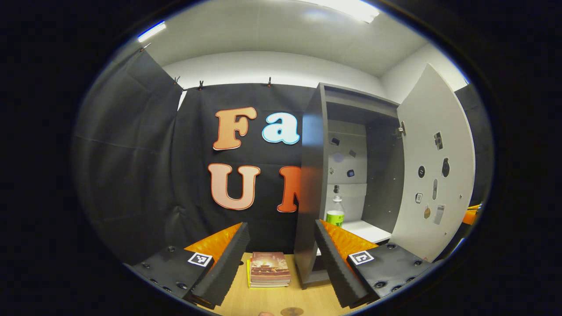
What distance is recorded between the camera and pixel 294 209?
759 millimetres

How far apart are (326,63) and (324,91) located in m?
1.529

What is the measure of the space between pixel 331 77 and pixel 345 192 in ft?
4.872

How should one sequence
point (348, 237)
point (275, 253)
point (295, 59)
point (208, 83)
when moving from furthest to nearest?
1. point (295, 59)
2. point (208, 83)
3. point (275, 253)
4. point (348, 237)

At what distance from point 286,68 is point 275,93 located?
0.597 metres

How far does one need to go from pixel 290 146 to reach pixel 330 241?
779 millimetres

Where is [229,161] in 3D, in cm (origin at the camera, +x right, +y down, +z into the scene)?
(-32.1, 1.8, 83.8)

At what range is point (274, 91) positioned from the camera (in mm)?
972

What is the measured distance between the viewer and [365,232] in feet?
1.467

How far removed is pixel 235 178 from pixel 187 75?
142.6cm

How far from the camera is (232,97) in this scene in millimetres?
947

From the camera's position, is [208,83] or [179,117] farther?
[208,83]

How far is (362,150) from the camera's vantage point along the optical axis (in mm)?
688

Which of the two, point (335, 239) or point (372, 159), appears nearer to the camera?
point (335, 239)

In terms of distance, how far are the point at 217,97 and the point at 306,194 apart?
101.7 centimetres

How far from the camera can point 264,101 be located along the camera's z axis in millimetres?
948

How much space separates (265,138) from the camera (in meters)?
0.875

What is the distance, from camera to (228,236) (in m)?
0.114

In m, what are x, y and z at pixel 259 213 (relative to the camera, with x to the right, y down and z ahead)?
(-0.124, 0.366, 0.767)

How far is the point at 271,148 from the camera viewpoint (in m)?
0.856

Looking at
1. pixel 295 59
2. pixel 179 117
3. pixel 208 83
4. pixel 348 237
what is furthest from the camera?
pixel 295 59

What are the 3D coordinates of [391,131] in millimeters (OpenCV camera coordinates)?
(500, -138, 475)
